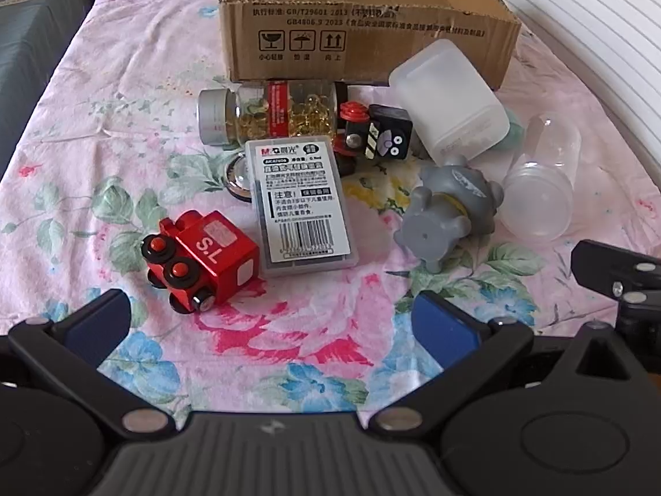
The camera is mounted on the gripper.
Between the cardboard box at pixel (x=310, y=4) and the red toy truck at pixel (x=201, y=258), the one more in the foreground is the red toy truck.
The actual distance between the red toy truck at pixel (x=201, y=258) and the cardboard box at pixel (x=310, y=4) is close to 20.5 cm.
Side to side, the width of the red toy truck at pixel (x=201, y=258) is about 5.0 cm.
Looking through the camera, the floral sheet at pixel (x=110, y=156) is about 30.5 cm away.
